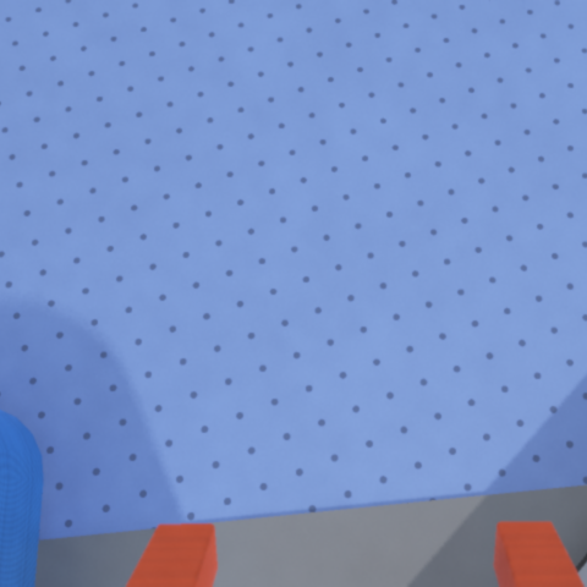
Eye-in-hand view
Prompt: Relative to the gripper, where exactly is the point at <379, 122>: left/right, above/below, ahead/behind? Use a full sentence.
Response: Reaching the point at <379, 122> means the fingers travel 0.010 metres to the right, 0.057 metres up and 0.195 metres forward.

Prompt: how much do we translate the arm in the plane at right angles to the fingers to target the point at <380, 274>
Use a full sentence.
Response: The in-plane displacement between the gripper axis and the point at <380, 274> amounts to 0.009 metres to the right and 0.002 metres up.

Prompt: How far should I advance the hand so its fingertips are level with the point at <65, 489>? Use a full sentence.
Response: Looking down the gripper's axis, the fingertips are behind the point at <65, 489> by 0.112 metres.

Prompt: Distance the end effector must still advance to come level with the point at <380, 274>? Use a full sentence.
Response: Only counting the approach direction, the point at <380, 274> is forward of the fingertip plane by 0.156 metres.

